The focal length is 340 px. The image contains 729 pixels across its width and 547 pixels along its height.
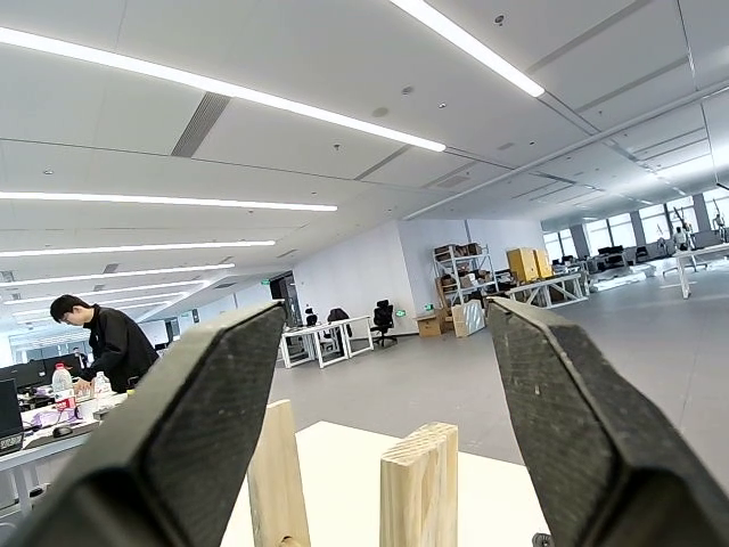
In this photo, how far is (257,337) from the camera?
8.3cm

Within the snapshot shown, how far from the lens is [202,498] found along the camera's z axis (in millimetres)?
62

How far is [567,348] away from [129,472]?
0.242 feet

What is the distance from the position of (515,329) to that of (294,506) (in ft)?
0.833

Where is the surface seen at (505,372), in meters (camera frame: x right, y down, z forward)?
(0.033, 0.021, 0.089)

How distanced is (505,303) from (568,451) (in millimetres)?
38

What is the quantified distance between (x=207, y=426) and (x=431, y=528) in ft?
0.440

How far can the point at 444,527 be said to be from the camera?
6.39 inches

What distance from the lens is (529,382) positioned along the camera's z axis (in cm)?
7.7

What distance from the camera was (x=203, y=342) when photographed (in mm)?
67

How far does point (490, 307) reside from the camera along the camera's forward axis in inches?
3.81

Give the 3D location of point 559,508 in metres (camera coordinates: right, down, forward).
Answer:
(0.036, 0.043, 0.067)

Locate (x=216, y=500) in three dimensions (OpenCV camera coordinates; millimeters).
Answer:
(-31, 40, 66)

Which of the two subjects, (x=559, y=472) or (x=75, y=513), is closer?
(x=75, y=513)

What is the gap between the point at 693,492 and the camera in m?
0.044

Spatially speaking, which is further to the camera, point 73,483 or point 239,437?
point 239,437

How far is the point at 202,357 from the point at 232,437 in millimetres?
20

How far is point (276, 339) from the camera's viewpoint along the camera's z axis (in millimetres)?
94

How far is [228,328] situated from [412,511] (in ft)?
0.400

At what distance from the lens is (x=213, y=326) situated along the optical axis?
7.2cm
